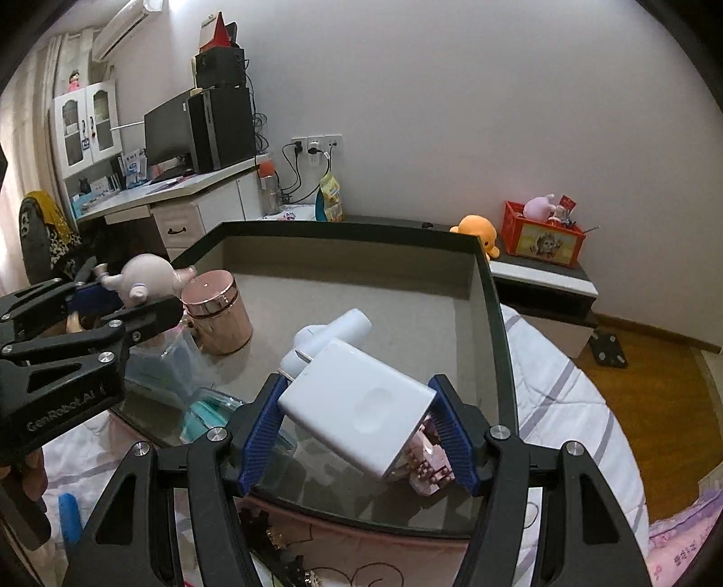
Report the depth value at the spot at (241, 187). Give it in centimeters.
The depth is 104.4 centimeters.
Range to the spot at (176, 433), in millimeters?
The spot at (176, 433) sits about 149 millimeters away.
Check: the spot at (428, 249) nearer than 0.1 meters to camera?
No
